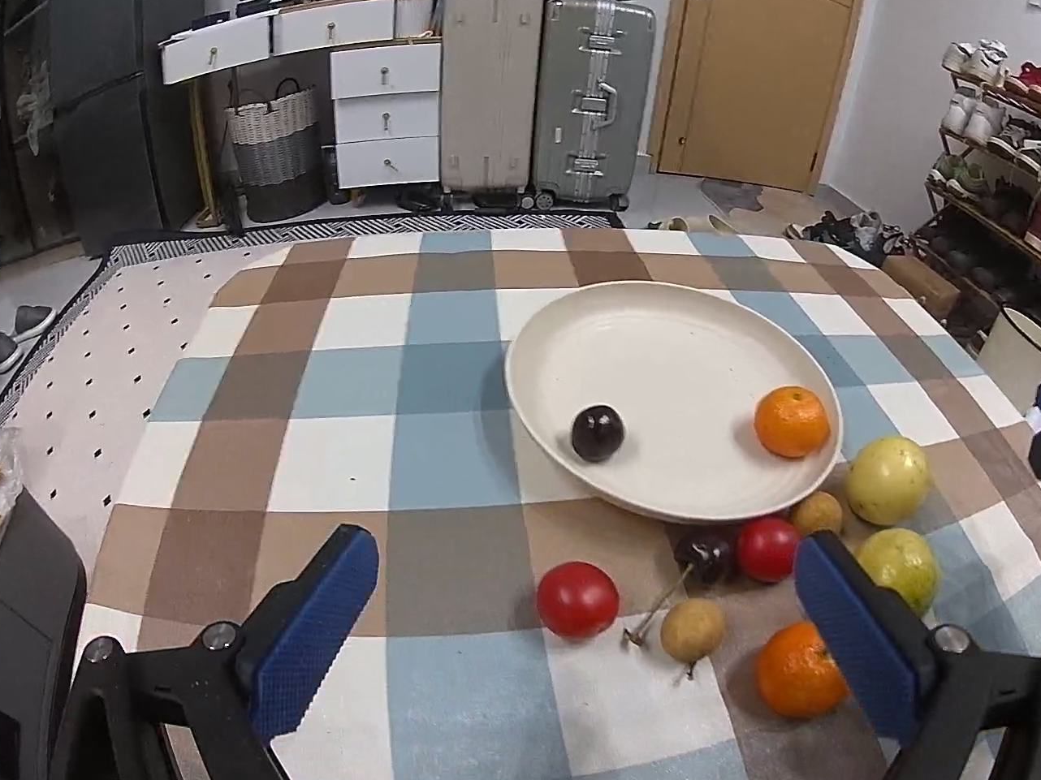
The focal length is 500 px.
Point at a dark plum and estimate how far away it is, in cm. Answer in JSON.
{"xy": [598, 433], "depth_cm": 25.0}
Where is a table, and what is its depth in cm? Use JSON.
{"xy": [313, 379], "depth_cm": 29.0}
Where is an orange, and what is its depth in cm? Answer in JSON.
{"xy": [793, 421], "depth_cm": 25.8}
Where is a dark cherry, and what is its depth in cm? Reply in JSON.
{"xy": [703, 559], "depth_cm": 20.5}
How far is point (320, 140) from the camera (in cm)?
153.1
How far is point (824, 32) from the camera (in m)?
2.006
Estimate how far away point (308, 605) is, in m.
0.074
